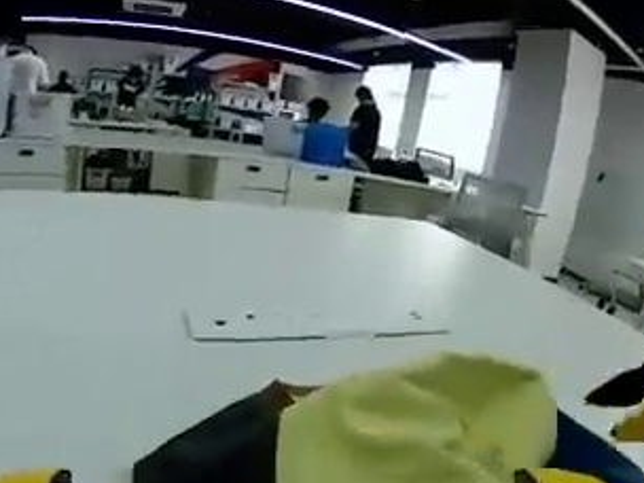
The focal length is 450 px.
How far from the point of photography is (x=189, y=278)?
0.487m

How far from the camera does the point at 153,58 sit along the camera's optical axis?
19.470 feet

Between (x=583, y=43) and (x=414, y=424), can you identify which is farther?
(x=583, y=43)

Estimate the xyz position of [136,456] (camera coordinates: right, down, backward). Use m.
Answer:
(-0.103, 0.118, -0.212)

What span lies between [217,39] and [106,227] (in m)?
6.324

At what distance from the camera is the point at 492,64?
5.311 m

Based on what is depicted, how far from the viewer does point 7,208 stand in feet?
2.025

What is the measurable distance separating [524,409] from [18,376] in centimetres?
33.0

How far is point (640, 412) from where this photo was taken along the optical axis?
170 mm

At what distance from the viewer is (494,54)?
5.288 m

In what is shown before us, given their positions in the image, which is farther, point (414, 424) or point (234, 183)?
point (234, 183)

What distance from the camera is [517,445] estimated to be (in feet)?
0.685

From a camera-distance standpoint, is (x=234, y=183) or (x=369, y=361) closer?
(x=369, y=361)

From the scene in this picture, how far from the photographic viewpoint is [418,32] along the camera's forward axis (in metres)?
5.610

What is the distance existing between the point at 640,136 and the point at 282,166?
4273 mm

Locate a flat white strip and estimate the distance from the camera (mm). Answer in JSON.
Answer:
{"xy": [312, 327], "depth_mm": 425}

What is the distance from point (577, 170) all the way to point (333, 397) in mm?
4781

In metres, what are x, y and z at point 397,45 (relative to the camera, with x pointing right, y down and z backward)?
(1.165, -2.980, -6.267)
